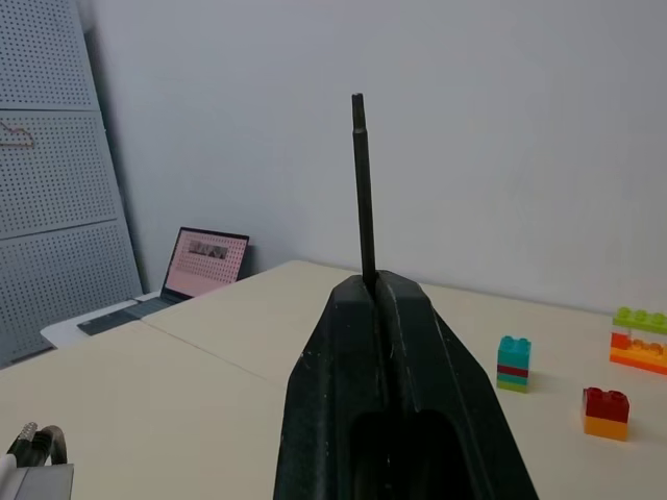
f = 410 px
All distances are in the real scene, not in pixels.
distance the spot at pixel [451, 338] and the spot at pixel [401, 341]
1.0 cm

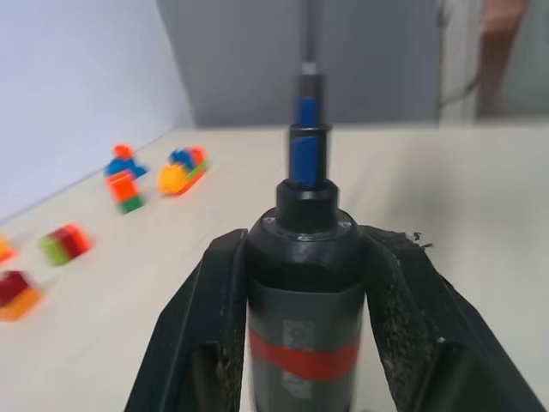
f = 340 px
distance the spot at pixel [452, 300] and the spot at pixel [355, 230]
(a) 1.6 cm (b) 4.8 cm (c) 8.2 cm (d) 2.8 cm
d

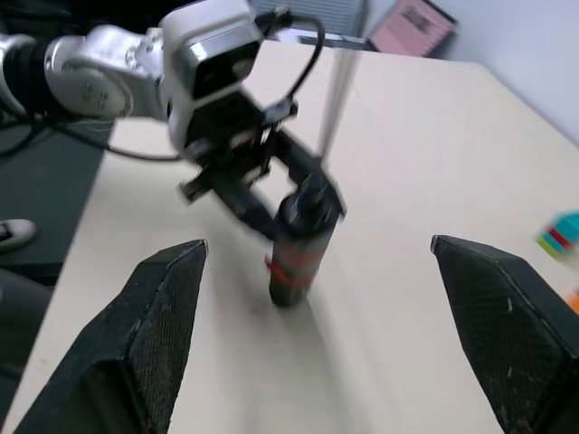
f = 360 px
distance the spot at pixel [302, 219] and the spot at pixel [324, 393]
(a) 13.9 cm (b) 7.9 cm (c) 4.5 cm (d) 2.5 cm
a

